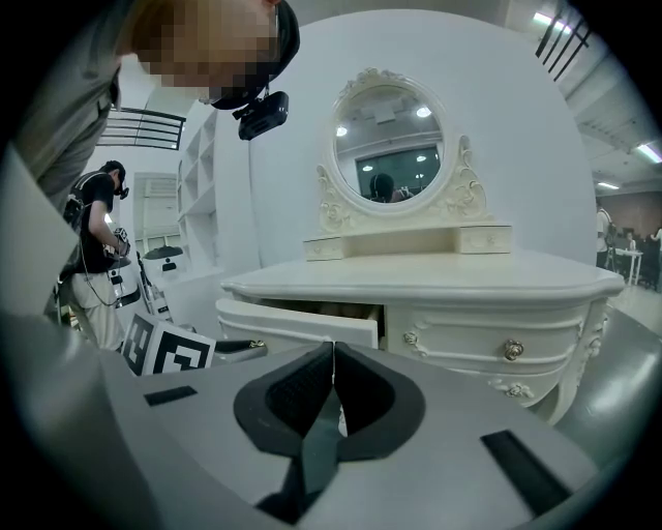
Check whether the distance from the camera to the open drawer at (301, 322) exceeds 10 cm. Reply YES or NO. YES
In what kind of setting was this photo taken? It was taken indoors, in a bright room with white walls and white furniture.
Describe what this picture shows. A fisheye view past a gripper's dark jaws shows an ornate white dressing table with an oval mirror and a partly open drawer, with a person wearing head-mounted gear leaning in at the upper left and other people in the background.
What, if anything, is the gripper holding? The gripper isn't holding anything.
